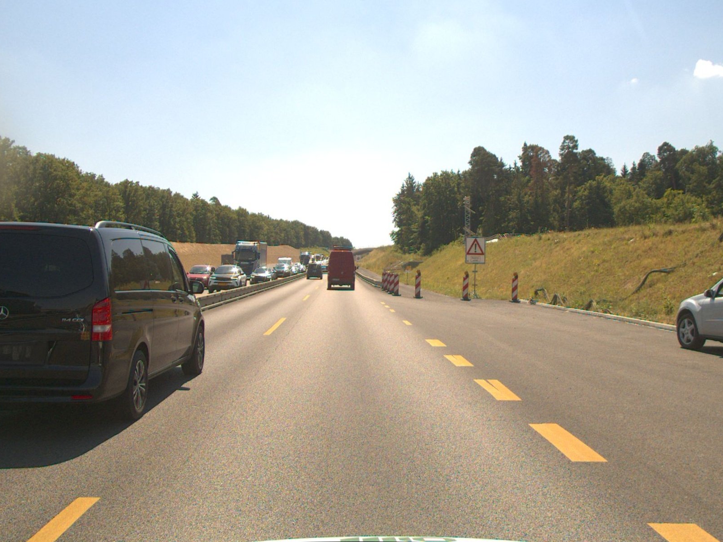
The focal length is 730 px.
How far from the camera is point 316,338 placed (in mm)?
16053

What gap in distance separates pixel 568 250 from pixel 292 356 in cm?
3443

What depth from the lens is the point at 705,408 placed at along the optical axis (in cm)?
839

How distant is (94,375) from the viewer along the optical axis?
232 inches

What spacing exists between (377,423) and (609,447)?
87.5 inches

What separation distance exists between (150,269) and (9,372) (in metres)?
2.66

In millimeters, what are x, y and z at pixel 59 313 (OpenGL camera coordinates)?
(-2312, -309, -5585)

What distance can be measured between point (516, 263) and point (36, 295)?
159 ft

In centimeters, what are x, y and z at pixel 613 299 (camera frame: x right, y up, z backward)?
(999, -109, -2895)

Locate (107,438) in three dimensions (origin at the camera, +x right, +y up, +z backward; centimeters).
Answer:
(-217, -136, -623)

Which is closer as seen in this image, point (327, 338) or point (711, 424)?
point (711, 424)

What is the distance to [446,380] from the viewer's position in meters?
10.3

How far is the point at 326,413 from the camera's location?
25.5 ft

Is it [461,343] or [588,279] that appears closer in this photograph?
[461,343]

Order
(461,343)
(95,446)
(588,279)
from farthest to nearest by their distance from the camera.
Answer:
(588,279) → (461,343) → (95,446)

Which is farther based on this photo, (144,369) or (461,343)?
(461,343)

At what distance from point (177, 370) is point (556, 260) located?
37.2m

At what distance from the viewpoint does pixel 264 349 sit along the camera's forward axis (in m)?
13.9

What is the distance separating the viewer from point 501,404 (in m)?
8.43

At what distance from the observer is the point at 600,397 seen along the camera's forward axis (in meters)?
9.04

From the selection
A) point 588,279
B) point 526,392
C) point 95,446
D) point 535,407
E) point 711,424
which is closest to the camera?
point 95,446

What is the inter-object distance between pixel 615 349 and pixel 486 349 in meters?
2.69

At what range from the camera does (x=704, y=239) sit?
29.7 m
